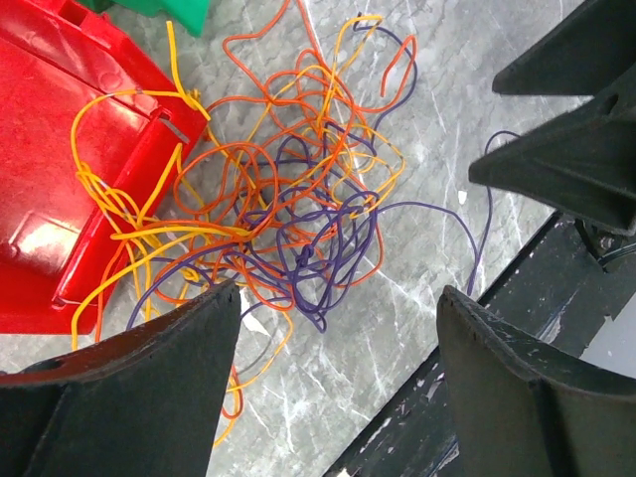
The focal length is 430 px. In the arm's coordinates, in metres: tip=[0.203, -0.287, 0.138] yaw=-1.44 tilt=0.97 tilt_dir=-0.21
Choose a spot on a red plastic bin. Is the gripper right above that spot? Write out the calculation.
Red plastic bin: at (34, 55)
Going straight down, the gripper lands at: (256, 269)
Gap right in the image: about -0.112 m
Gap up in the image: about 0.106 m
Image right, in the arm's axes = (cos(yaw), sin(yaw)) = (cos(-1.44), sin(-1.44)) = (0.130, -0.991)
Image up, in the arm's axes = (-sin(yaw), cos(yaw)) = (0.991, 0.130)
Move = gap right * image right + gap up * image up = -0.112 * (0.130, -0.991) + 0.106 * (0.991, 0.130) = (0.090, 0.125) m
Goal = tip + move = (0.203, -0.287) + (0.090, 0.125) = (0.293, -0.162) m
Distance to move = sqrt(0.090^2 + 0.125^2) = 0.154 m
Lined up (within 0.02 m)? 0.154 >= 0.02, so no
